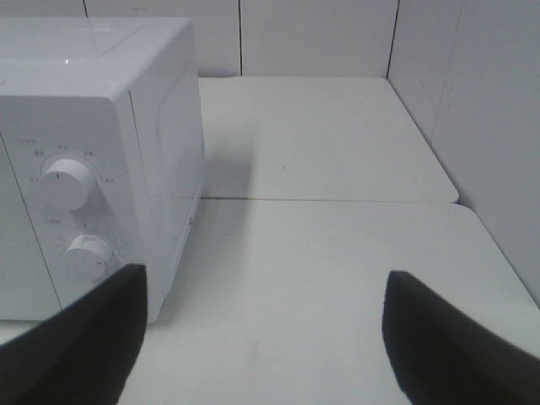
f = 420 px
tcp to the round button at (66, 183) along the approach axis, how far 20.2cm ahead.
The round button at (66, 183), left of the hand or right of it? It's left for the round button at (66, 183).
